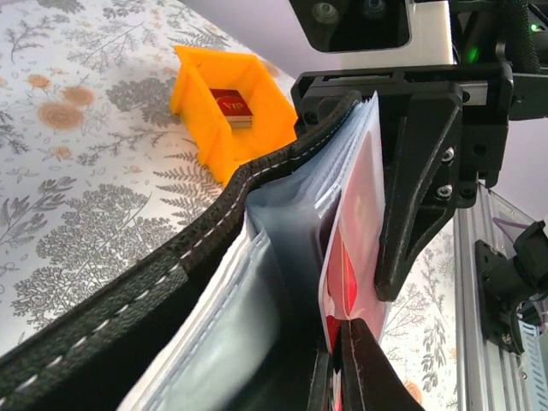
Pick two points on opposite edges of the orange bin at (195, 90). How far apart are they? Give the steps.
Physical size ≈ 13.4 cm
Edge pixels: (185, 125), (268, 71)
Size in pixels = sqrt((268 - 185)^2 + (125 - 71)^2) = 99 px
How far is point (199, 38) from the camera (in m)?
0.621
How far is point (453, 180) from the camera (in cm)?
16.7
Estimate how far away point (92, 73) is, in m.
0.450
